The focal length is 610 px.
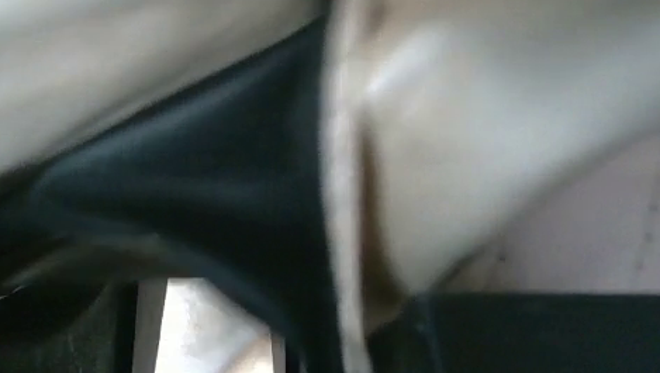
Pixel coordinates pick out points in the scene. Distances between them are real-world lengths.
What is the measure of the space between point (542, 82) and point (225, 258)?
41mm

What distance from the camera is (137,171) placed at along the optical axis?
0.068 meters

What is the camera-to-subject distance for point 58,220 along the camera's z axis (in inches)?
2.73

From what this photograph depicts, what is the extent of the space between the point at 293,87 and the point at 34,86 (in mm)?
30

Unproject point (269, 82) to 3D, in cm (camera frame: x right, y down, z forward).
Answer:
(-0.7, -1.2, 6.9)

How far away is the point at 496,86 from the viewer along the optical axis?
71mm

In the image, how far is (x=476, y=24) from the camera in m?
0.070

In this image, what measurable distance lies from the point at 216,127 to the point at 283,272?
0.71 inches

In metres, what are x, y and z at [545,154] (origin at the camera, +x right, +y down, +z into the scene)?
(0.024, -0.004, 0.072)

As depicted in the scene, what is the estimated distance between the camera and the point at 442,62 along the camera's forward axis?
7.0 centimetres

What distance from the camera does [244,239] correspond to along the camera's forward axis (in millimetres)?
69

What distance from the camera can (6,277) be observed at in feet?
0.249

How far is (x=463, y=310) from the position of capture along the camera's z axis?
0.135ft

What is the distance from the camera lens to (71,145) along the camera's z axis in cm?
7.1

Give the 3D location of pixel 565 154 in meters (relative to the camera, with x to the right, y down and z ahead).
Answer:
(0.026, -0.004, 0.072)

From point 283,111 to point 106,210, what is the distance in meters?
0.024

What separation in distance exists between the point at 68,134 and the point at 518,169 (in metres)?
0.053
